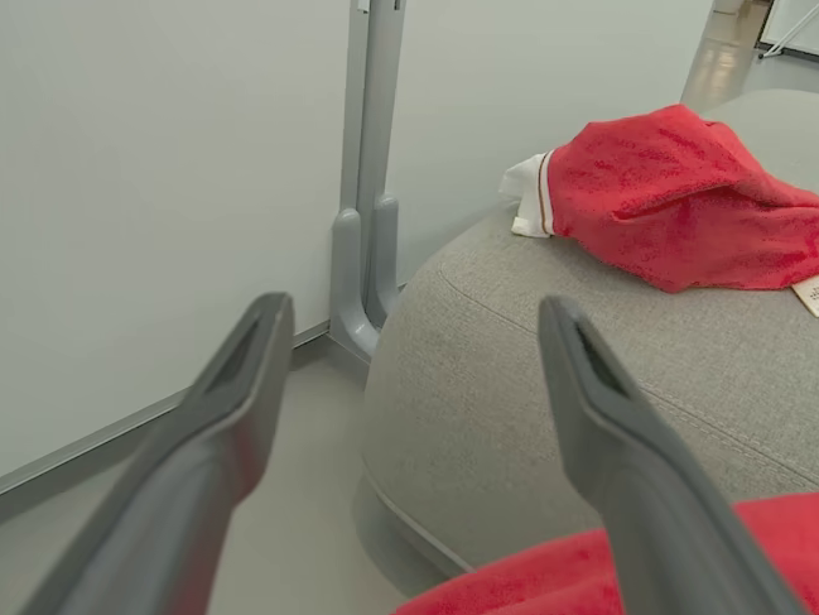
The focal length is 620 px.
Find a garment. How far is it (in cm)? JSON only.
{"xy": [656, 188], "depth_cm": 39.0}
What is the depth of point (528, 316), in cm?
43.5
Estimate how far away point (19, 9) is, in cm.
41.8
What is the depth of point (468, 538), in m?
0.480
